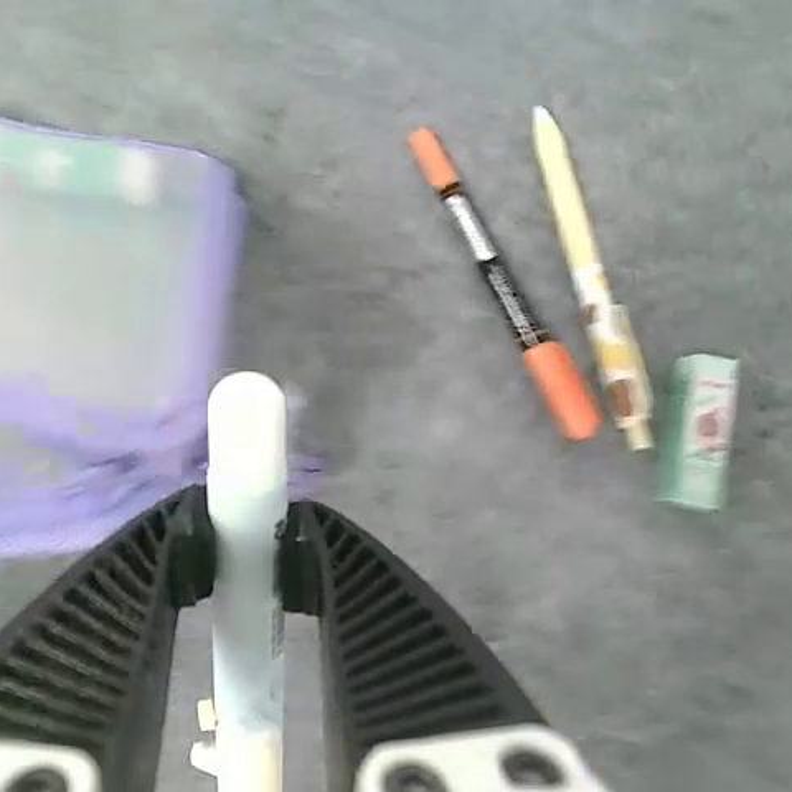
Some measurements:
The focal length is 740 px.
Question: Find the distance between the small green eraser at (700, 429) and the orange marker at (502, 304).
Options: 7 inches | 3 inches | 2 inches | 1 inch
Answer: 3 inches

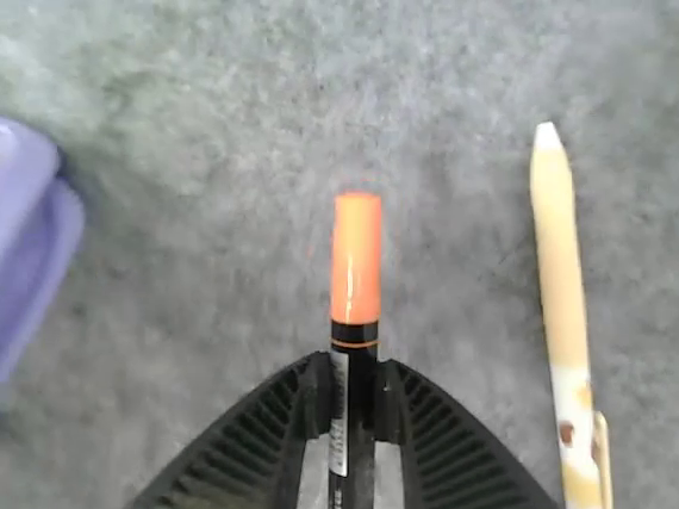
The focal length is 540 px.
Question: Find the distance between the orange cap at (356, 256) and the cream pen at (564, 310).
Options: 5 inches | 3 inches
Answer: 3 inches

